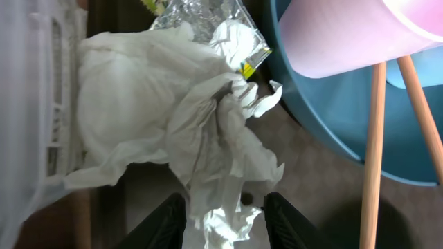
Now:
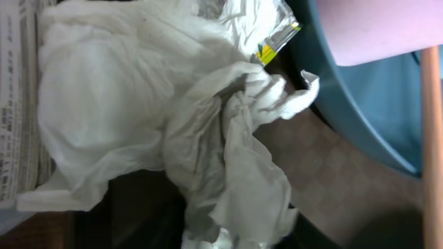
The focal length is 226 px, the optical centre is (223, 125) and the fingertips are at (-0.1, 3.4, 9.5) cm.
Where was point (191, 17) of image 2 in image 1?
[187, 42]
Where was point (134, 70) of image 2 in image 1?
[145, 83]
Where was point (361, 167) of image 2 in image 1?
[332, 162]
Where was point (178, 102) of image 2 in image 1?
[176, 107]
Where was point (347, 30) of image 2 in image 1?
[309, 50]
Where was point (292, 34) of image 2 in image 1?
[265, 56]
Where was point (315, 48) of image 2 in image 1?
[281, 65]
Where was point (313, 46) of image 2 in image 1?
[280, 64]
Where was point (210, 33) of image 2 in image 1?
[202, 54]
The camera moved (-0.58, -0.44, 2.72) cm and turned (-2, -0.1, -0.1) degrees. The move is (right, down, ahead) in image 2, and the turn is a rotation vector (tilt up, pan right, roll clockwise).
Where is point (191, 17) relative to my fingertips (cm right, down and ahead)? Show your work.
In image 1: (187, 42)
Lens distortion: small
With the camera's turn undone = (187, 42) rotated by (2, 0.1, 0.1) degrees = (187, 33)
Parallax in y = 33 - 17 = 16 px
Pixels from centre = 33 - 125 = -92 px
Depth = (focal length × move down - pixels from centre × move ahead) / parallax = (226 × (-0.44) - (-92) × 2.72) / 16 = (-99.44 - (-250.24)) / 16 = 150.8 / 16 = 9.4 cm
Right of the camera = (x - centre x) × depth / focal length = (191 - 223) × 9.4 / 226 = -1.3 cm
Down from the camera = (y - centre y) × depth / focal length = (17 - 125) × 9.4 / 226 = -4.5 cm
From the fingertips = (right, down, depth) - fingertips = (-1.3, -4.5, 9.4) - (-0.1, 3.4, 9.5) = (-1.2, -7.9, -0.1) cm
If I closed now, would that point be between the fingertips? no
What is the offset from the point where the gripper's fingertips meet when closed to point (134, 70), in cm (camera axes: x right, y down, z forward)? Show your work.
In image 1: (145, 83)
Lens distortion: small
With the camera's turn undone = (145, 83) rotated by (2, 0.1, 0.1) degrees = (145, 75)
Parallax in x = 145 - 134 = 11 px
Pixels from centre = 145 - 223 = -78 px
Depth = (focal length × move right - pixels from centre × move ahead) / parallax = (226 × (-0.58) - (-78) × 2.72) / 11 = (-131.08 - (-212.16)) / 11 = 81.08 / 11 = 7.4 cm
Right of the camera = (x - centre x) × depth / focal length = (134 - 223) × 7.4 / 226 = -2.9 cm
Down from the camera = (y - centre y) × depth / focal length = (70 - 125) × 7.4 / 226 = -1.8 cm
From the fingertips = (right, down, depth) - fingertips = (-2.9, -1.8, 7.4) - (-0.1, 3.4, 9.5) = (-2.8, -5.2, -2.1) cm
If I closed now, would that point be between the fingertips? no
